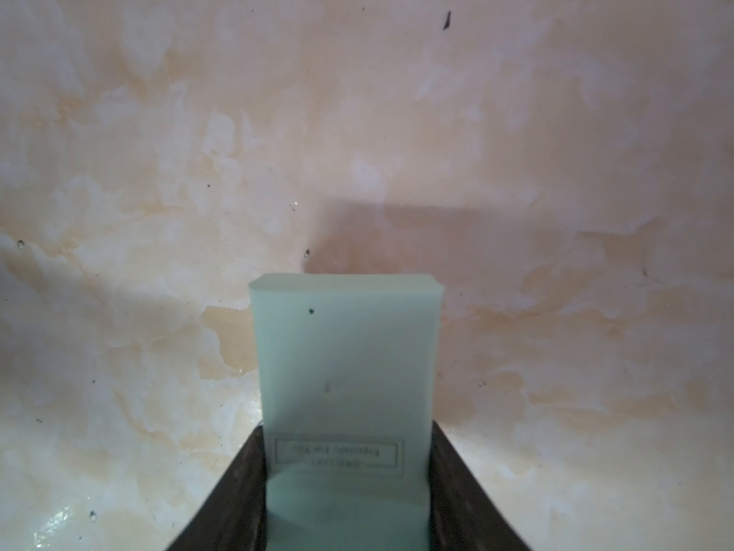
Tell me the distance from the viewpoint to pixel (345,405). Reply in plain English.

81 millimeters, roughly.

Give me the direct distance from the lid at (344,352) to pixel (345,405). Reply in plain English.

It's about 13 millimeters.

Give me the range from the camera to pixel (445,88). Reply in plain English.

118 millimeters or so.

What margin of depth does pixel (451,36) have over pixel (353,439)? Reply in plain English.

35 millimeters farther.

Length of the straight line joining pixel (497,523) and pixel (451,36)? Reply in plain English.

Estimated: 142 millimeters.

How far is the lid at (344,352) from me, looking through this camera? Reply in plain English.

80 millimeters from the camera.

